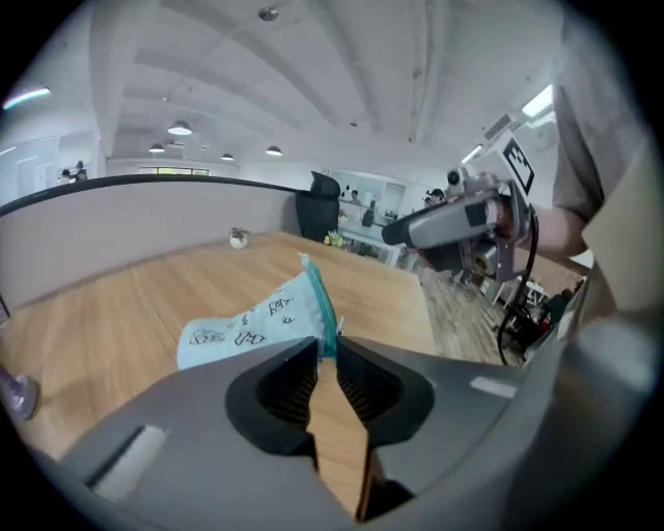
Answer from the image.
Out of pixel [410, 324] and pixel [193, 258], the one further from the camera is pixel [193, 258].
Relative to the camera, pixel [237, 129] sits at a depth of 13.8 ft.
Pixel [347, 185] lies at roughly 17.6 ft from the camera.
